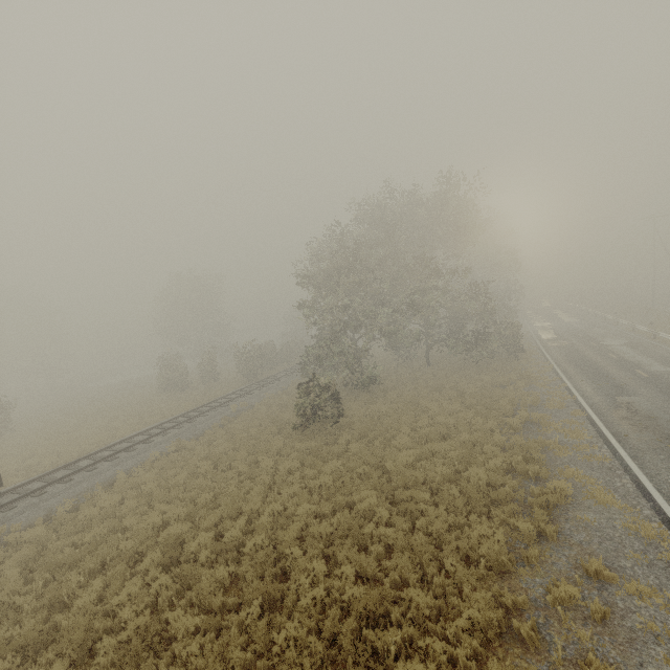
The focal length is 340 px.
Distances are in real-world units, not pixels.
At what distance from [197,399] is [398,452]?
70.4ft

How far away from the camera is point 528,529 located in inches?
332

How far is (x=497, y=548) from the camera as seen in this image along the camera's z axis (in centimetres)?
791

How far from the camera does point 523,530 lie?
8.28m

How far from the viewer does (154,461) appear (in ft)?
55.5

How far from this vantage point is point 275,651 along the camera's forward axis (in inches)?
245

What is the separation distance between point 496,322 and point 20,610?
29.8 meters

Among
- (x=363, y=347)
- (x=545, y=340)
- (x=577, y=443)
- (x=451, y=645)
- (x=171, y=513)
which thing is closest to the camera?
(x=451, y=645)

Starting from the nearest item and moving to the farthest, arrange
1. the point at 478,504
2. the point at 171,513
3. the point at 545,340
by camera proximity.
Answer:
the point at 478,504 → the point at 171,513 → the point at 545,340

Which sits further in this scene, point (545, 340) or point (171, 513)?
point (545, 340)

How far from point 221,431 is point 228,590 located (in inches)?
477

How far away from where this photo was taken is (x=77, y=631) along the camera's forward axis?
278 inches

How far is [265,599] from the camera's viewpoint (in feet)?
24.9

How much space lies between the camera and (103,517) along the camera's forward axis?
40.5 feet

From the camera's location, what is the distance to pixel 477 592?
7.00 m

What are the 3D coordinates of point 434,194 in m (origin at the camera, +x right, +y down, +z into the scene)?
(7.83, -11.03, 26.25)

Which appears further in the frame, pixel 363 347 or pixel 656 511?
pixel 363 347

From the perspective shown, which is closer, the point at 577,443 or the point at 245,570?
the point at 245,570

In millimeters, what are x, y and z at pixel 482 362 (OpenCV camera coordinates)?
(12081, 2279, 27516)

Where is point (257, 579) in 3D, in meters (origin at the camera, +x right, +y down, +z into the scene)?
(-1.99, 6.25, 8.56)

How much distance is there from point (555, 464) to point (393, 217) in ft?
66.7
